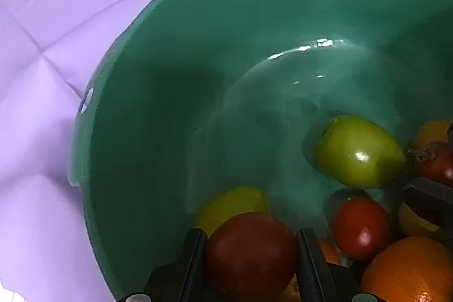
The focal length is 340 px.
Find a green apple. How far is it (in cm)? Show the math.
Location: (356, 151)
Opposite edges: (322, 133), (399, 176)
Apparent size = √((399 − 322)² + (176 − 133)²) = 88 px
True size ≈ 4.1 cm
Depth = focal length × true size / apparent size = 340 × 4.1 / 88 = 15.8 cm
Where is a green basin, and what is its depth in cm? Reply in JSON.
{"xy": [284, 33], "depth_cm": 18.4}
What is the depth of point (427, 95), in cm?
17.9
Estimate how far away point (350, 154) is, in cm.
14.8
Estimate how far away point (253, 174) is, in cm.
17.7
